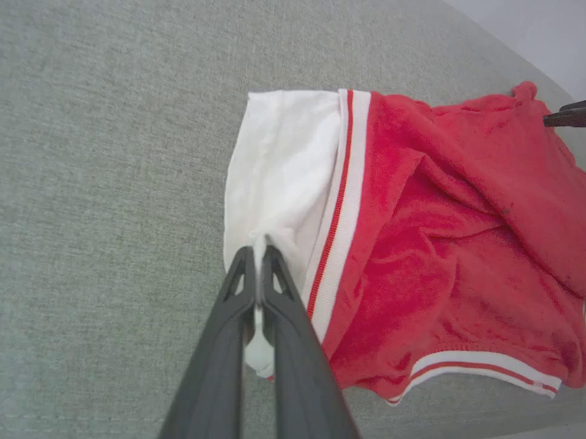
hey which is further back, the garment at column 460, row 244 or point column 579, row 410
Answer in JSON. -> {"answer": "point column 579, row 410"}
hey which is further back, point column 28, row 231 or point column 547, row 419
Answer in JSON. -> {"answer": "point column 547, row 419"}
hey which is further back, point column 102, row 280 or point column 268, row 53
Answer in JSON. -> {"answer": "point column 268, row 53"}
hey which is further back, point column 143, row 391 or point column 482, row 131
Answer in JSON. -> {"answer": "point column 482, row 131"}
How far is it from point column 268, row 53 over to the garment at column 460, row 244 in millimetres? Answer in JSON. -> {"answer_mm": 162}
